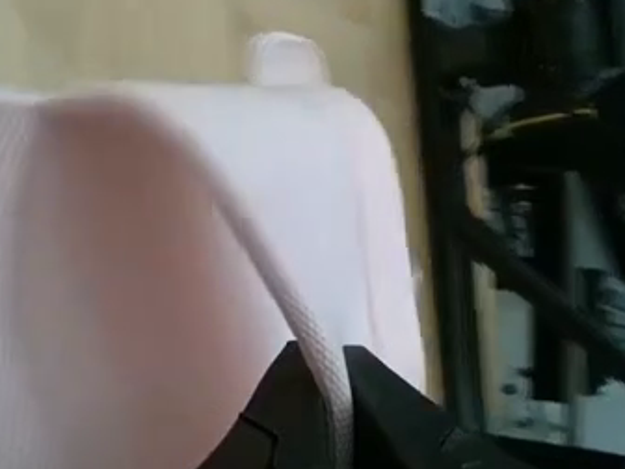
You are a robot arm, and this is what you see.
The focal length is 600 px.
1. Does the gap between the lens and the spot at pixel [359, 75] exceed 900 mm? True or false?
False
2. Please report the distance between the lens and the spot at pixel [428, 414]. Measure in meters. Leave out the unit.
0.077
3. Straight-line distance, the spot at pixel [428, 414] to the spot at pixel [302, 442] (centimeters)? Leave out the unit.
1.8
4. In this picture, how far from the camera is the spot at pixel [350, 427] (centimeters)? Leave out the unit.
8.5
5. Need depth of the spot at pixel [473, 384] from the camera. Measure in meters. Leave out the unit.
0.581
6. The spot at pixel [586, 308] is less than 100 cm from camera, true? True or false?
True
